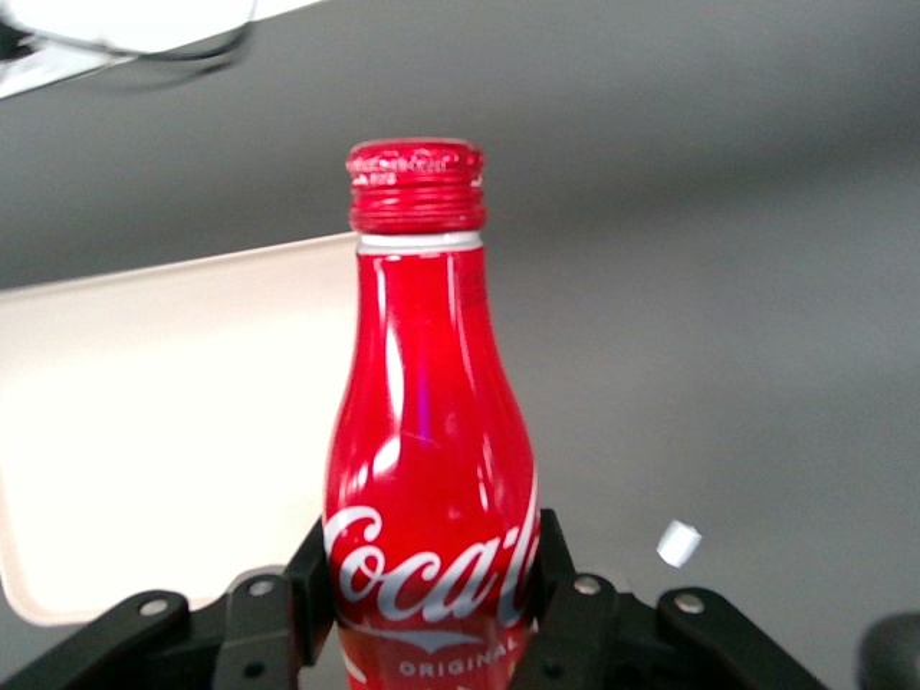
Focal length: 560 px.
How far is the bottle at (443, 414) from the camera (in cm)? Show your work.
Actual size ≈ 3.6 cm
Edge pixels: (339, 414), (521, 414)
Size in the image = 521 - 339 = 182 px
Depth = focal length · actual size / size in the image = 560 · 3.6 / 182 = 11.1 cm
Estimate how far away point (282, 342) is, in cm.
40.7
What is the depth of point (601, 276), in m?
0.38
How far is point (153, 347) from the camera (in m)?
0.42
